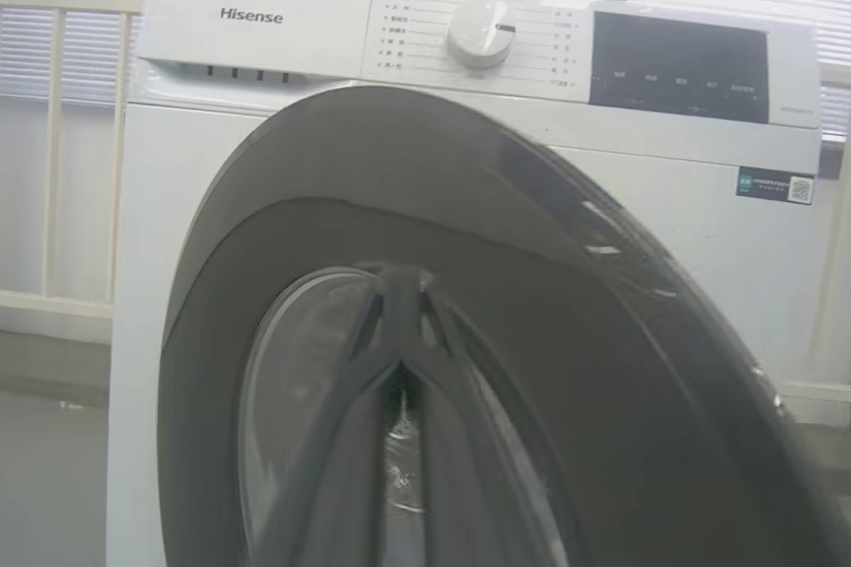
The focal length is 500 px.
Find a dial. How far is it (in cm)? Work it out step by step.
Location: (481, 29)
Edges: (447, 34), (514, 34)
Span in pixels = 514 − 447 = 67 px
Actual span ≈ 5.7 cm
Depth = focal length × actual span ÷ span in pixels = 500 × 5.7 ÷ 67 = 42.5 cm
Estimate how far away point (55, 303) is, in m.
1.27
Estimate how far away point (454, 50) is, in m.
0.42
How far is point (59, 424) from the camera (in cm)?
115.6
